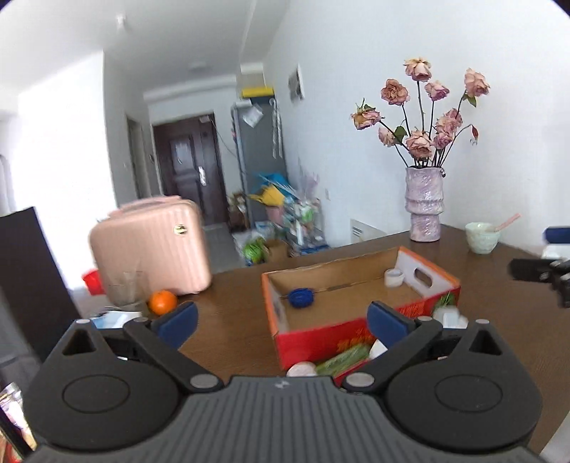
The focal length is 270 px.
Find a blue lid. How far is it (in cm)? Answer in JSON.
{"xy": [300, 297], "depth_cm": 53.7}
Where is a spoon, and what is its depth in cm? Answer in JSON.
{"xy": [507, 222], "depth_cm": 55.2}
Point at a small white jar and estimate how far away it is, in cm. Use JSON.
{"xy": [394, 277], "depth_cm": 54.9}
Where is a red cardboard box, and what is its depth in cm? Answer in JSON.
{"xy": [310, 338], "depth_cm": 35.2}
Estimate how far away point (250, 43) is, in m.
2.62
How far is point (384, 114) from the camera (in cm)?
115.0
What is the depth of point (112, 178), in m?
2.30
